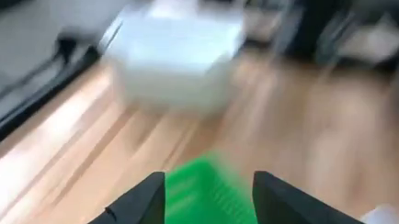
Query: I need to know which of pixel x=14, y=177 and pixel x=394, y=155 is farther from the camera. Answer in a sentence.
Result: I think pixel x=394, y=155.
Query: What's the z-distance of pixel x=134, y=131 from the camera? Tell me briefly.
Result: Somewhere near 440 mm.
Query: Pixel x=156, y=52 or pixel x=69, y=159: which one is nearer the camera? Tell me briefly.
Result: Should be pixel x=69, y=159.
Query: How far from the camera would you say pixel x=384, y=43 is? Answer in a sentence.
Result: Pixel x=384, y=43 sits about 552 mm away.
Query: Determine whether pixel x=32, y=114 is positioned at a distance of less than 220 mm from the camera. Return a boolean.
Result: false
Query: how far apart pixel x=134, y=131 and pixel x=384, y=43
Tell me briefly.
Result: Around 466 mm.
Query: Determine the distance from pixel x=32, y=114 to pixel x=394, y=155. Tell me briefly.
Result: Straight line: 540 mm.
